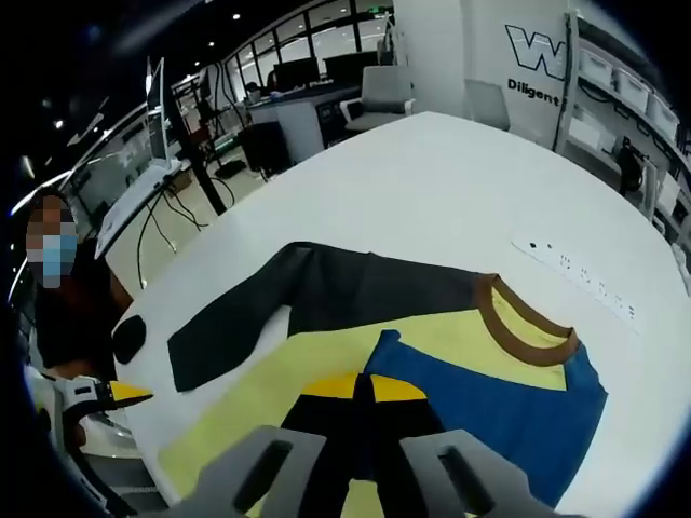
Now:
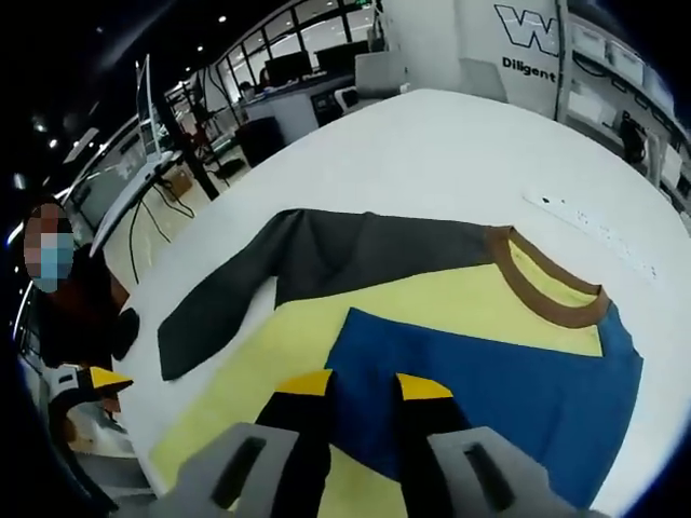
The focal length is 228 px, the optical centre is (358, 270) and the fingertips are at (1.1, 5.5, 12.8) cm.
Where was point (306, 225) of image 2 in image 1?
[316, 261]
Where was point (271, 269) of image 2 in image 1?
[284, 299]
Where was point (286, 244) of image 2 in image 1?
[299, 278]
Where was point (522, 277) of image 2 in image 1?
[499, 322]
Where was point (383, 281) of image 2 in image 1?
[382, 320]
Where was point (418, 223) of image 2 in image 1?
[414, 267]
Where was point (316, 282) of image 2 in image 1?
[324, 316]
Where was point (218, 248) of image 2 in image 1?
[228, 271]
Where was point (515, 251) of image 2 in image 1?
[497, 298]
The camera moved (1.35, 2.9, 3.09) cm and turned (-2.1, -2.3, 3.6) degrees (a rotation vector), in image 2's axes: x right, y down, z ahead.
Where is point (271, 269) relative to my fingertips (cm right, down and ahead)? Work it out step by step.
In image 1: (284, 299)
Lens distortion: too large to triangulate
Depth ≈ 19.9 cm
Right of the camera ≈ -8.0 cm
Down from the camera ≈ -0.1 cm
Offset = (right, down, depth) − fingertips = (-8.0, -0.1, 19.9) − (1.1, 5.5, 12.8) = (-9.1, -5.6, 7.1) cm
Would the fingertips close on that exact spot? no
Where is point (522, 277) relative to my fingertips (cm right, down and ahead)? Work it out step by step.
In image 1: (499, 322)
Lens distortion: too large to triangulate
Depth ≈ 15.4 cm
Right of the camera ≈ 13.5 cm
Down from the camera ≈ 0.6 cm
Offset = (right, down, depth) − fingertips = (13.5, 0.6, 15.4) − (1.1, 5.5, 12.8) = (12.4, -4.9, 2.6) cm
Would the fingertips close on that exact spot? no
